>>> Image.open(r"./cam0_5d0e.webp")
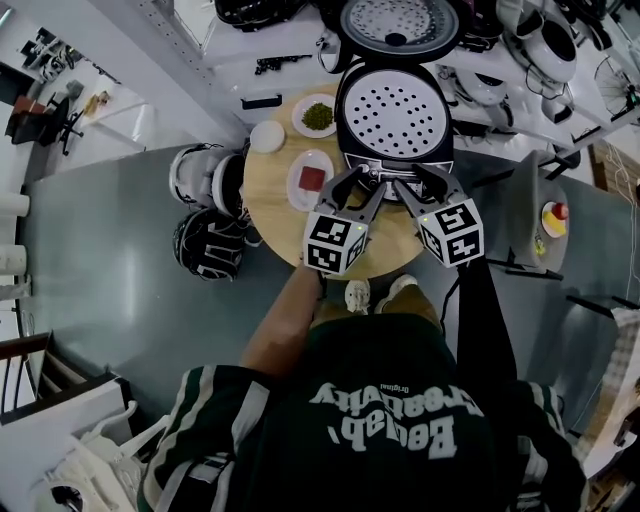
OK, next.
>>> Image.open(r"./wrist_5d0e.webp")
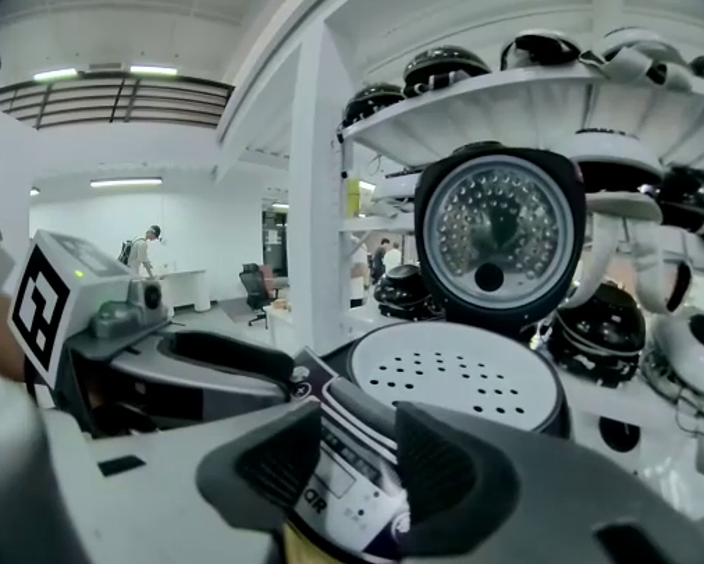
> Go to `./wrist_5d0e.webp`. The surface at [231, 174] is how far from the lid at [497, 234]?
4.85 m
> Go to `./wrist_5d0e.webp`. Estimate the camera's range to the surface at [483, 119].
0.60 m
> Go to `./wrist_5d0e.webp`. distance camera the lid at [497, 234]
0.28 m
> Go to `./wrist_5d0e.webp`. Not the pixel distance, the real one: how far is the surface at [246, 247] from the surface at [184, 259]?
1.27 m
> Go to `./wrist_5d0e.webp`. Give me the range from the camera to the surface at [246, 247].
4.19 m
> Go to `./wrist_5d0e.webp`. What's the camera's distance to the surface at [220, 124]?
2.25 m
